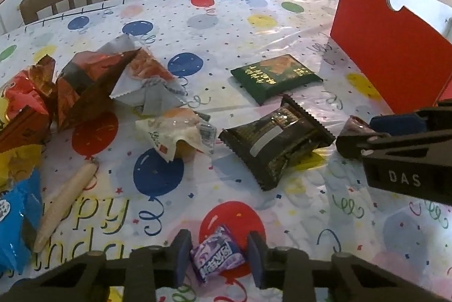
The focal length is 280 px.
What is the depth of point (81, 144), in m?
0.21
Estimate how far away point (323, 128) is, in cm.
20.5
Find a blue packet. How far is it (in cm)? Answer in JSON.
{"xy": [13, 218], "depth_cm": 12.5}
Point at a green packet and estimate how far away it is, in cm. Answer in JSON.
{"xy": [266, 78], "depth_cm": 24.6}
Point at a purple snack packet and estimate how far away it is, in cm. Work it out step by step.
Position in the image: (217, 255)
Endpoints: (192, 264), (235, 242)
Span in pixels = √((235 − 192)² + (264 − 242)²) = 48 px
Actual span ≈ 2.8 cm
Depth = focal length × actual span / span in pixels = 280 × 2.8 / 48 = 16.3 cm
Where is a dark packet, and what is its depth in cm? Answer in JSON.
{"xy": [278, 140], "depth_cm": 18.7}
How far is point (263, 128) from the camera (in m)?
0.19
